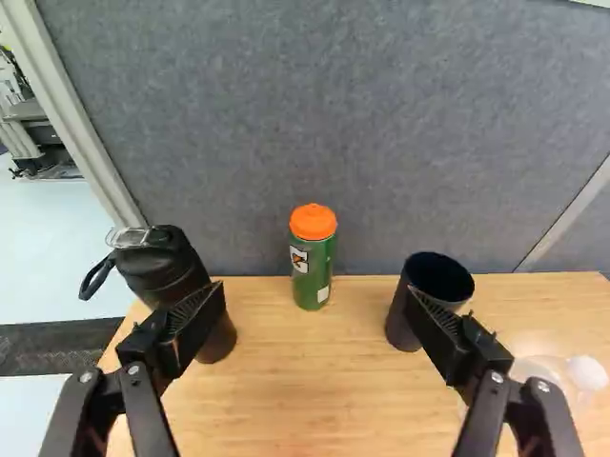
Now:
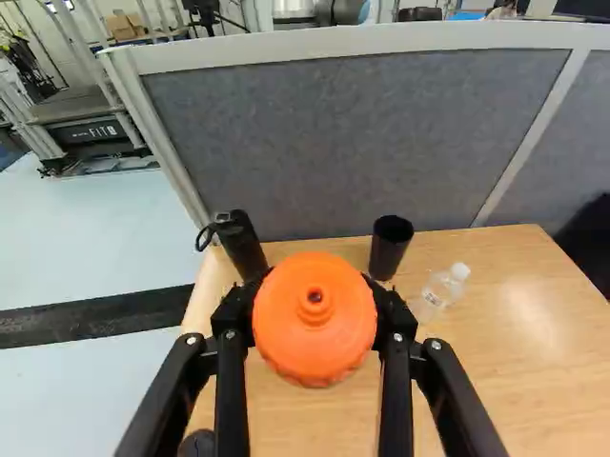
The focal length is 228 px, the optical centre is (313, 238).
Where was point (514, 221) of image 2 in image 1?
[569, 266]
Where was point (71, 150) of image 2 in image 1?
[51, 152]
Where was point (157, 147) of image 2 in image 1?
[59, 114]
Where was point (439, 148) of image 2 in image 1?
[499, 155]
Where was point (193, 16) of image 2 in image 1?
hidden
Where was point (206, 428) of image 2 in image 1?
out of view
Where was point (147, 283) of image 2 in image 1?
[98, 309]
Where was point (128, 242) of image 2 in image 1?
[88, 257]
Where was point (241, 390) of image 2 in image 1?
on the gripper
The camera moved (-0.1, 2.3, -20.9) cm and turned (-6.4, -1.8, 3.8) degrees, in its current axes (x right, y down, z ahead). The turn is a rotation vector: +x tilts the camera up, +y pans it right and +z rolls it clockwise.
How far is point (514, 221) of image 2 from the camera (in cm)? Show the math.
Match in image 1: (569, 266)
Lens distortion: too large to triangulate
Depth ≈ 75.6 cm
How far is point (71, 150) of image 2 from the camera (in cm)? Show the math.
Match in image 1: (51, 152)
Lens distortion: too large to triangulate
Depth ≈ 236.9 cm
